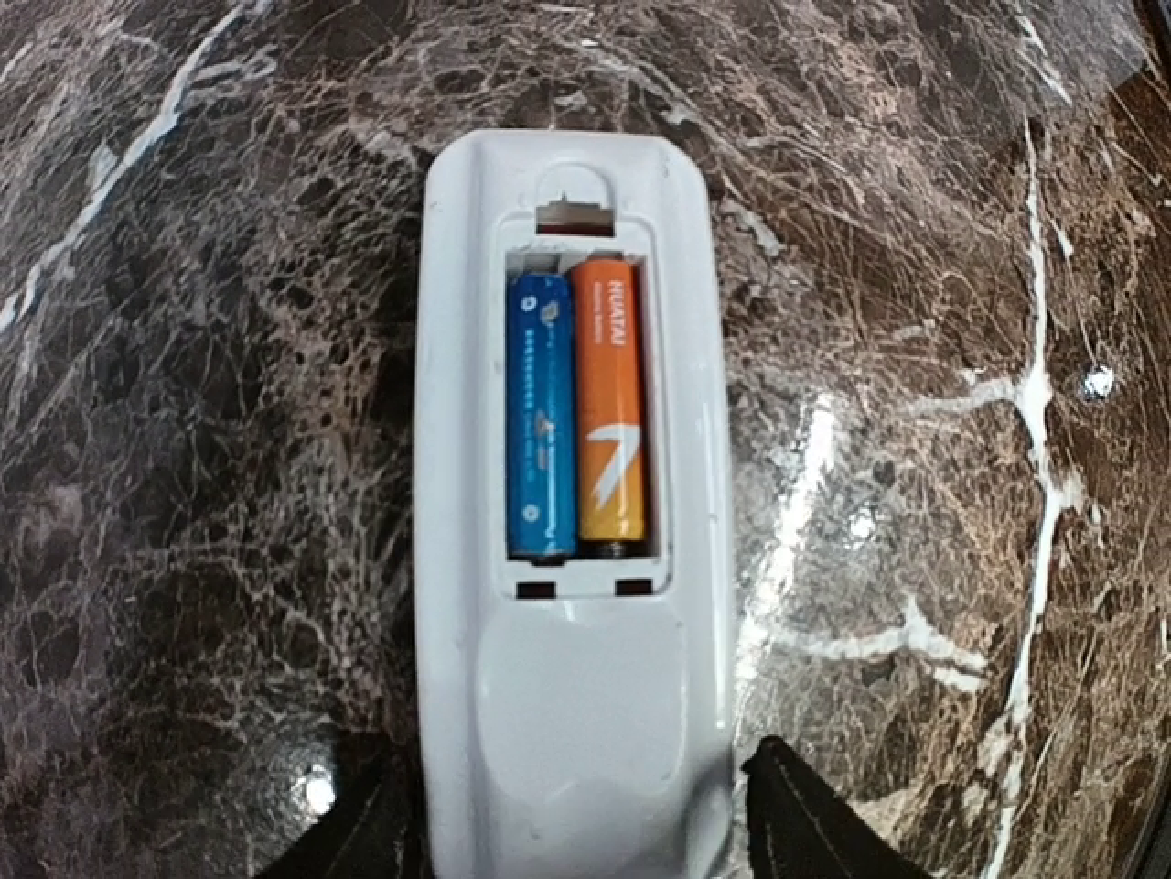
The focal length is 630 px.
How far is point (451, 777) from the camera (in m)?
0.077
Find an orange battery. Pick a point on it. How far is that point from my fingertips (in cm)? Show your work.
Where the fingertips would meet: pixel (584, 775), depth: about 9.2 cm
Orange battery: pixel (612, 438), depth: about 8.8 cm
Ahead = object depth - fingertip depth = 8.8 - 9.2 = -0.4 cm
Right of the fingertips: about 0.3 cm
Down from the fingertips: about -5.5 cm
Distance = sqrt(ahead^2 + right^2 + down^2) = sqrt((-0.4)^2 + 0.3^2 + (-5.5)^2) = 5.5 cm
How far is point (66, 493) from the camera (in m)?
0.094
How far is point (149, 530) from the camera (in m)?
0.096
